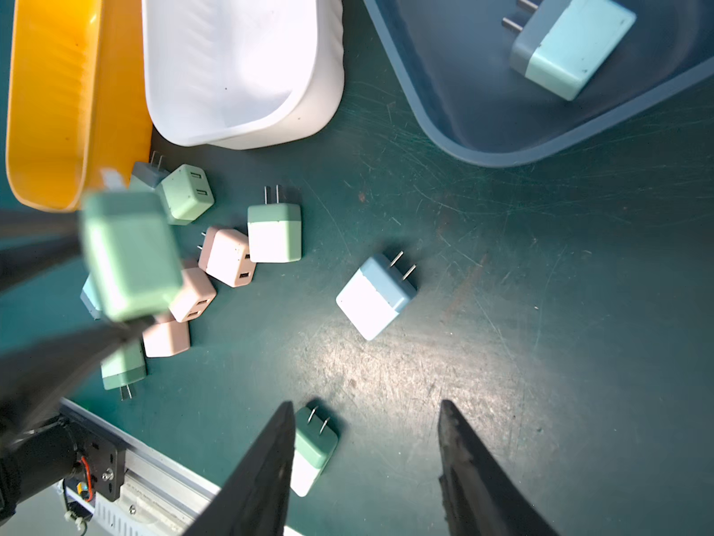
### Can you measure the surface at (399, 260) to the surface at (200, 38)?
26.6 centimeters.

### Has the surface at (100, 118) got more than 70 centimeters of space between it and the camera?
No.

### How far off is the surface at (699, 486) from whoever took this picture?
17.2 centimeters.

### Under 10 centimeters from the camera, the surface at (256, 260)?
No.

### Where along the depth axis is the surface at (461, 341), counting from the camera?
21.8 centimeters.

